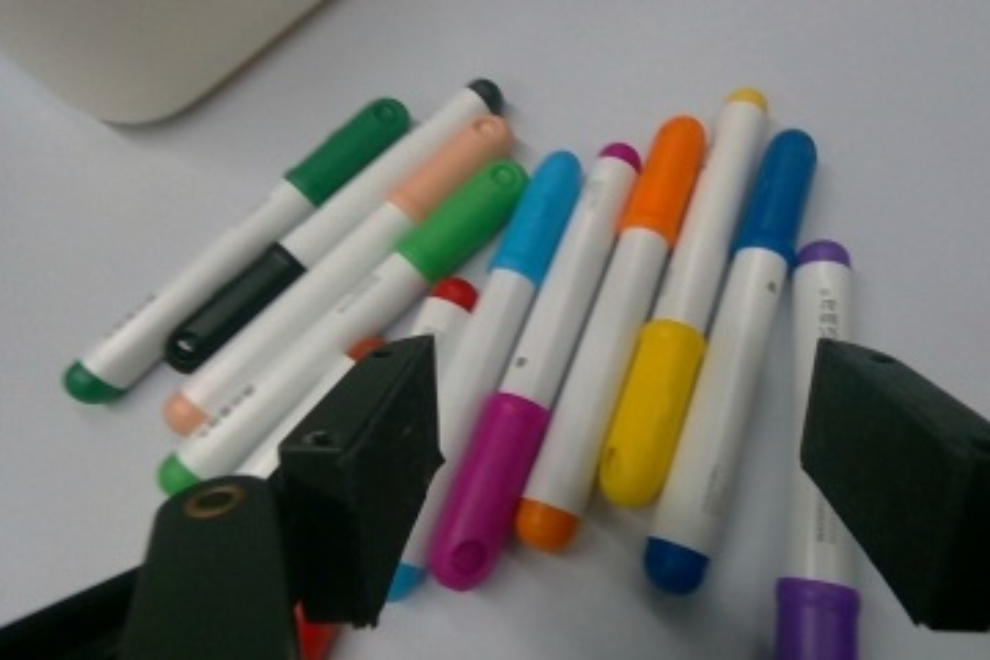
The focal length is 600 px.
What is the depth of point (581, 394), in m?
0.15
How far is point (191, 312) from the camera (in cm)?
18.8
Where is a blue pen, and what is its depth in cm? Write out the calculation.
Position in the image: (521, 262)
Opposite edges: (450, 364), (494, 382)
Apparent size = sqrt((494 - 450)^2 + (382 - 364)^2) = 48 px
Real size: about 1.3 cm
Distance from the camera = focal length * real size / apparent size = 600 * 1.3 / 48 = 16.2 cm
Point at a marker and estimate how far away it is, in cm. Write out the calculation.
Position in the image: (100, 378)
Opposite edges: (77, 397), (402, 108)
Apparent size = sqrt((402 - 77)^2 + (397 - 108)^2) = 435 px
Real size: about 13.5 cm
Distance from the camera = focal length * real size / apparent size = 600 * 13.5 / 435 = 18.6 cm
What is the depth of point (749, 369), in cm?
15.3
